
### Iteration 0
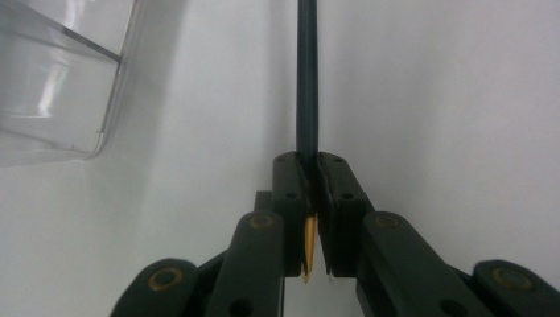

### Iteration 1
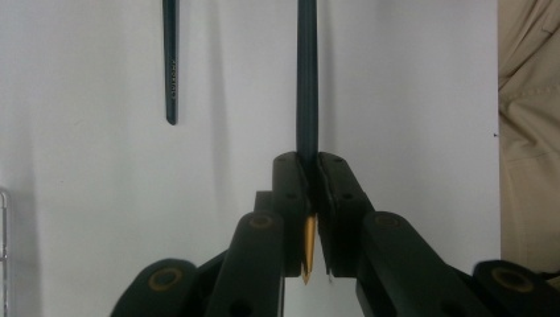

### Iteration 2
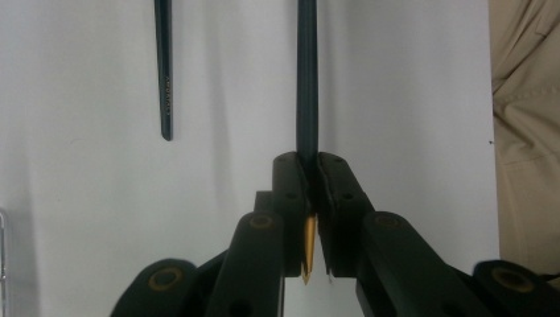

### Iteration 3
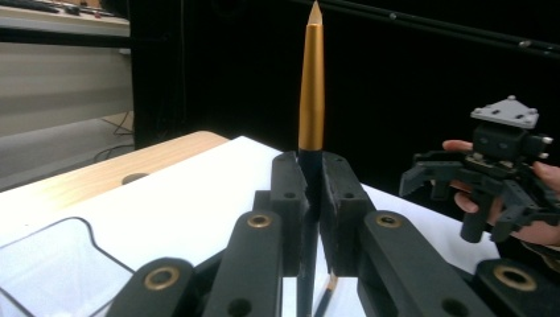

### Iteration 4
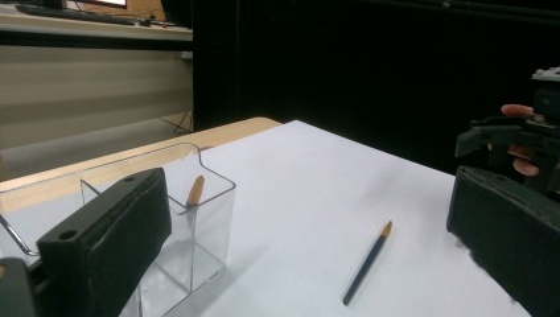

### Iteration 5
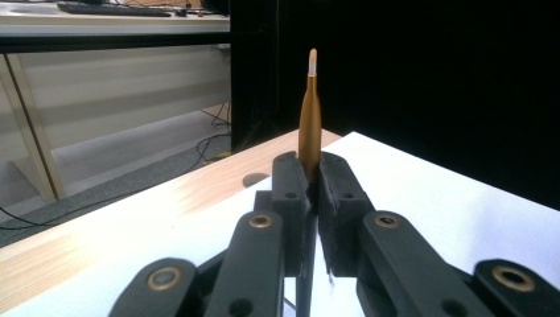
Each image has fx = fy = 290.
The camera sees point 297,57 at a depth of 134.5 cm.
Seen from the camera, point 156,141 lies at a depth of 171.7 cm.
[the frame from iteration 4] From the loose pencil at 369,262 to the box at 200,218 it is 18.2 cm.
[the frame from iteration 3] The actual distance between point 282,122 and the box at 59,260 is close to 114.3 cm.
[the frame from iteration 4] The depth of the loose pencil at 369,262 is 28.7 cm.
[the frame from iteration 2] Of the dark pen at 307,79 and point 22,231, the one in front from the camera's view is the dark pen at 307,79.
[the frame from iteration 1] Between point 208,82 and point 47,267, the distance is 14.8 cm.
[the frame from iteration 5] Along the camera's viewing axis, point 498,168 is 97.4 cm out.
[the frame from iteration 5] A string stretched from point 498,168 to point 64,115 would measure 164.1 cm.
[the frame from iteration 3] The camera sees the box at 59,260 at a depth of 17.7 cm.
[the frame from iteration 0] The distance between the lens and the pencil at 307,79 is 9.2 cm.
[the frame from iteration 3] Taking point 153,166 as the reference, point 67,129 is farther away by 116.4 cm.
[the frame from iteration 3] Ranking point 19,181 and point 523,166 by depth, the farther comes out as point 19,181.
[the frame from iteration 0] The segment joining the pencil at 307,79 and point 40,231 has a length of 12.4 cm.
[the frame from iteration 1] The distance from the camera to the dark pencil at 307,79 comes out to 9.2 cm.
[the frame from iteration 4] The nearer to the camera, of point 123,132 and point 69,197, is point 69,197.
